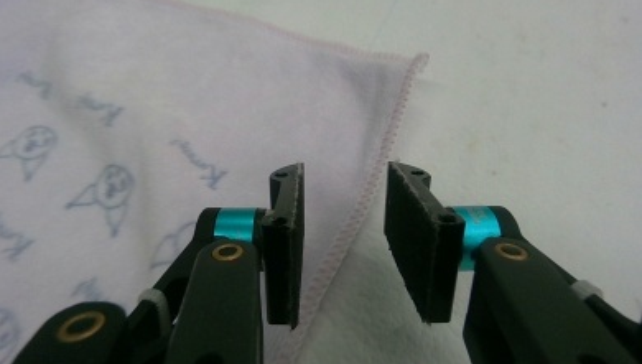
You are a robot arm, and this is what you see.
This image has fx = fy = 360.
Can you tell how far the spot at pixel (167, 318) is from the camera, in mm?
68 mm

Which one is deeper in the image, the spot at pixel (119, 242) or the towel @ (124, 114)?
the towel @ (124, 114)

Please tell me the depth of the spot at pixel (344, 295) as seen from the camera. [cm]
11.0 cm

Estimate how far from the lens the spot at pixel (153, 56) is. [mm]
175 mm

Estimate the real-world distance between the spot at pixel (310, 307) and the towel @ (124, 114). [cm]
11.9 cm

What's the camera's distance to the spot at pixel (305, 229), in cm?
12.1 cm

